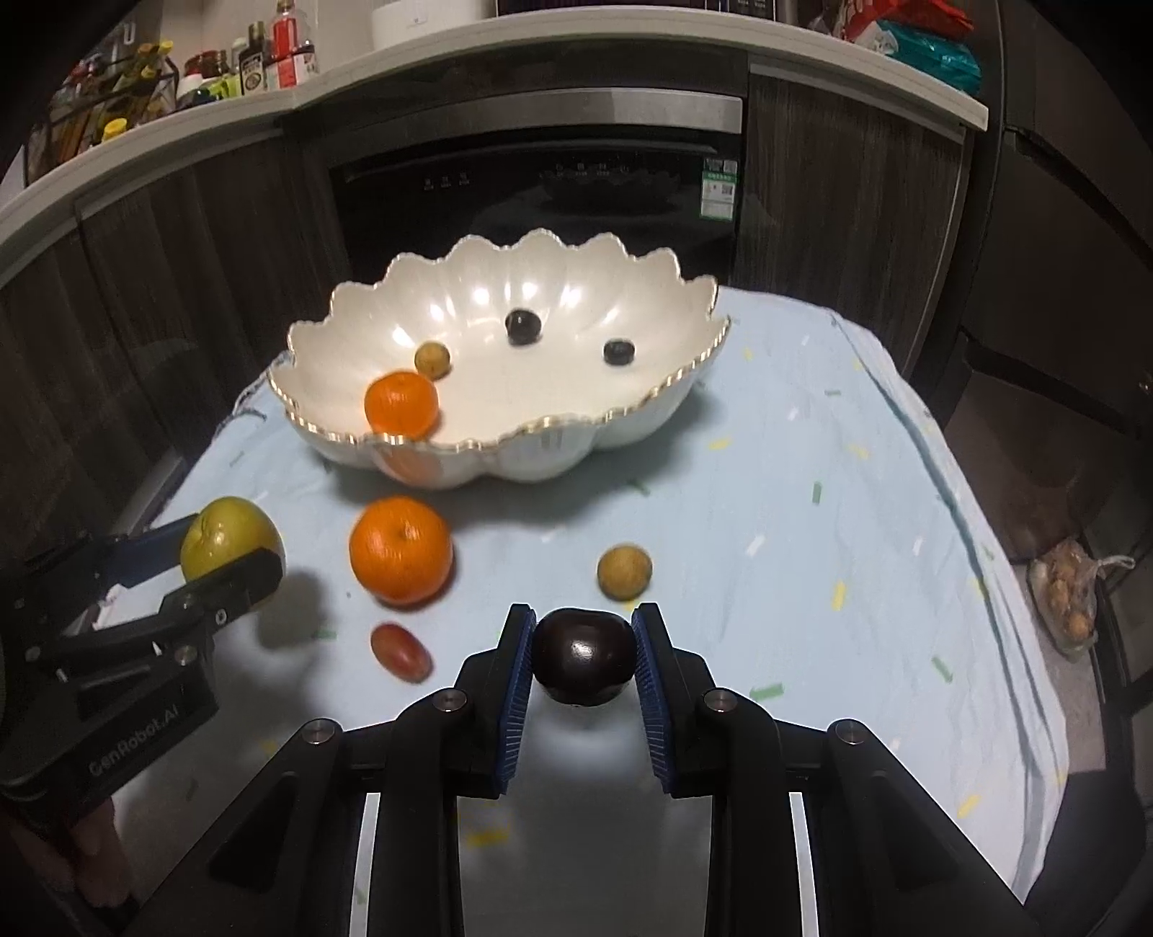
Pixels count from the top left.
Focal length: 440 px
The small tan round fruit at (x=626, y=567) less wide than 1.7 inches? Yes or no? Yes
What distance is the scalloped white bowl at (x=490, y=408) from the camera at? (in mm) 266 millimeters
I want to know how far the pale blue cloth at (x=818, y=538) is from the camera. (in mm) 194 millimeters
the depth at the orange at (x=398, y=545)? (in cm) 16.5 centimeters
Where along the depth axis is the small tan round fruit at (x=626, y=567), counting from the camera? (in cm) 17.4 centimeters
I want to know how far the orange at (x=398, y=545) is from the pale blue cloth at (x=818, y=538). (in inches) 7.5 inches
